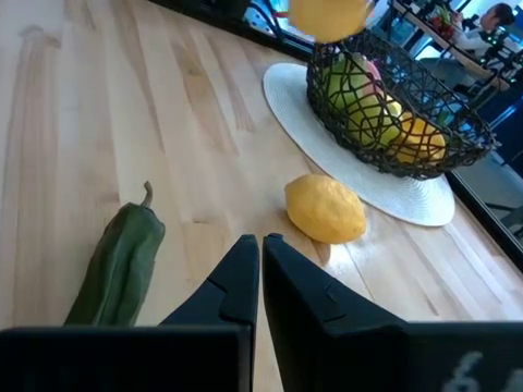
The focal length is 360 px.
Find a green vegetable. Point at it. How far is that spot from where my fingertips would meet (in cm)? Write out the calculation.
Where the fingertips would meet: at (266, 256), depth ≈ 10.9 cm
Green vegetable: at (110, 298), depth ≈ 17.7 cm
Forward = object depth - fingertip depth = 17.7 - 10.9 = 6.8 cm
Right of the fingertips ≈ -7.1 cm
Down from the fingertips ≈ 3.3 cm
Distance = sqrt(forward^2 + right^2 + down^2) = sqrt(6.8^2 + (-7.1)^2 + 3.3^2) = 10.4 cm
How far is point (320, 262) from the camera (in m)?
0.31
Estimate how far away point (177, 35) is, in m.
0.49
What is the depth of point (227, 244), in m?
0.28
